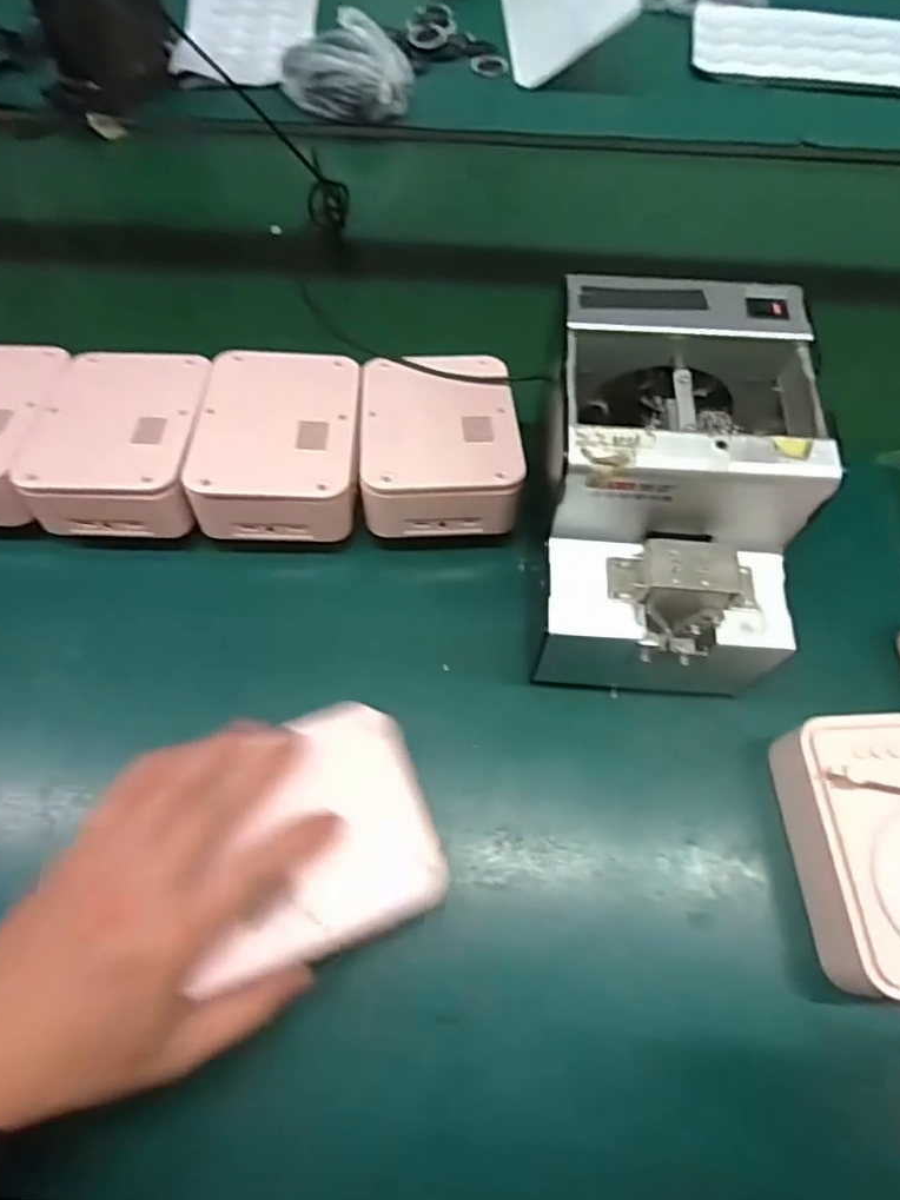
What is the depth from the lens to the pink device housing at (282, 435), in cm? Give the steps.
Edge pixels: (272, 352), (272, 543)
True size across the line of sight ≈ 12.4 cm
Apparent size = 543 - 352 = 191 px
Focal length ≈ 700 px
Distance = focal length · true size / apparent size = 700 · 12.4 / 191 = 45.4 cm
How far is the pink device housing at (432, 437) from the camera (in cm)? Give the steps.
Edge pixels: (444, 357), (444, 540)
True size across the line of sight ≈ 11.9 cm
Apparent size = 540 - 357 = 183 px
Distance = focal length · true size / apparent size = 700 · 11.9 / 183 = 45.5 cm
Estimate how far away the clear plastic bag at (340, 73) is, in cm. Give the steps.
Edge pixels: (281, 72), (414, 72)
True size across the line of sight ≈ 13.2 cm
Apparent size = 414 - 281 = 133 px
Distance = focal length · true size / apparent size = 700 · 13.2 / 133 = 69.5 cm
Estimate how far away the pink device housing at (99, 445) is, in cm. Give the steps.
Edge pixels: (16, 459), (184, 458)
True size across the line of sight ≈ 11.1 cm
Apparent size = √((184 - 16)² + (459 - 458)²) = 168 px
Distance = focal length · true size / apparent size = 700 · 11.1 / 168 = 46.2 cm
